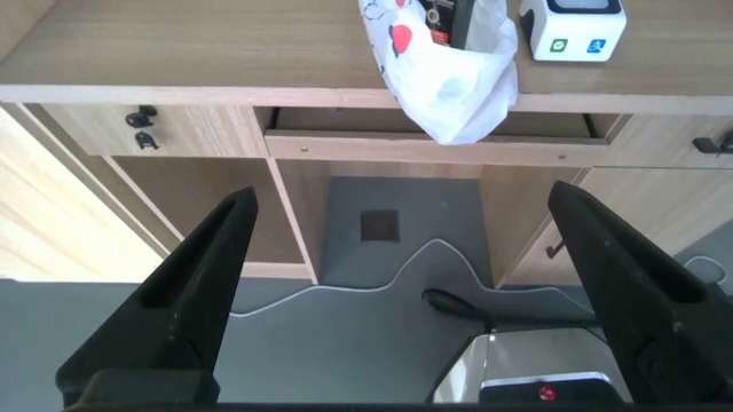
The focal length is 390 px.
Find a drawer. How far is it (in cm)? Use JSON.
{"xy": [191, 131], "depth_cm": 57.6}
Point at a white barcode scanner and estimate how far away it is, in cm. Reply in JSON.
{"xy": [574, 28], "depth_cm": 47.6}
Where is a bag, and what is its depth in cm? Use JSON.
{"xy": [454, 87], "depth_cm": 38.4}
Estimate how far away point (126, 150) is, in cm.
61.8
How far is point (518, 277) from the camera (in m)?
1.03
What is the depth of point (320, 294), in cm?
111.8
